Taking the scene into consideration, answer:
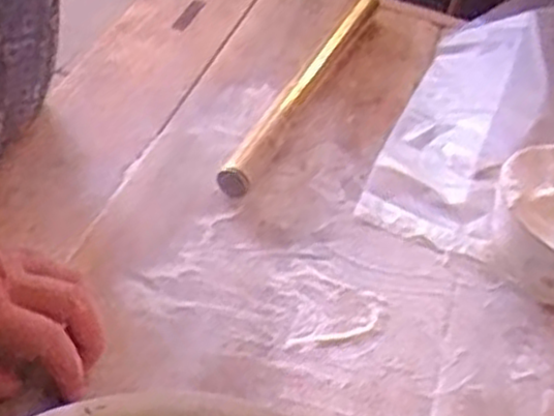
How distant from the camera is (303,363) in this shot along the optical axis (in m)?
0.500

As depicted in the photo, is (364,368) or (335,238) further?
(335,238)

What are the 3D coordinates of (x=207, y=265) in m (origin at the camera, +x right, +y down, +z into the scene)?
(-0.046, 0.037, 0.542)

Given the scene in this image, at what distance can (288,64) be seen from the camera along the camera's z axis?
0.722 meters

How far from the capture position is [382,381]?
19.66 inches

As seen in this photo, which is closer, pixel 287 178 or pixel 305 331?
pixel 305 331

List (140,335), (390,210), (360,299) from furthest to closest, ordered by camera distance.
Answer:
1. (390,210)
2. (360,299)
3. (140,335)

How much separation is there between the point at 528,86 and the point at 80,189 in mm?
386

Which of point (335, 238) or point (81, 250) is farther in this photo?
point (335, 238)

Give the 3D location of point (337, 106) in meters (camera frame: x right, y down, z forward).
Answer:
(0.050, -0.085, 0.698)

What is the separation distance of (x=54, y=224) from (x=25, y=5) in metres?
0.140

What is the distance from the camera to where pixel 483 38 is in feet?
2.507

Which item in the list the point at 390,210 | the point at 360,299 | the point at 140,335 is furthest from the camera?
the point at 390,210

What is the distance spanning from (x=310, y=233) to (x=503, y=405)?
0.557 ft

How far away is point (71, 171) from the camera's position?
1.915 feet

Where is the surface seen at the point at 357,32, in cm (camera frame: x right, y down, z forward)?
(7.3, -15.9, 76.0)

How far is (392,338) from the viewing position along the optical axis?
524 mm

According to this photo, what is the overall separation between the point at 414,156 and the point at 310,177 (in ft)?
0.296

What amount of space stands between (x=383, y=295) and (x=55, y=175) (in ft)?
0.790

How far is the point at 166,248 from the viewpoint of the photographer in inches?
21.51

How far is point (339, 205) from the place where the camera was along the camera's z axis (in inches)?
23.95

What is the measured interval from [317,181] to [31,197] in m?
0.207

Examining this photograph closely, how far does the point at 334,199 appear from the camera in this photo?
611 millimetres
